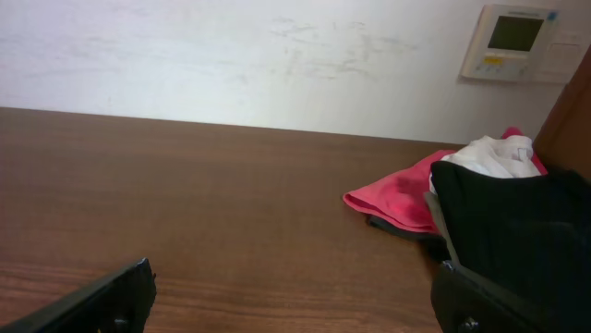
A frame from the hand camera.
What distance lies between the dark cloth at (x=518, y=218) and the tips of the gripper? Answer in a sentence. The fingertips are 0.381 m from the dark cloth at (x=518, y=218).
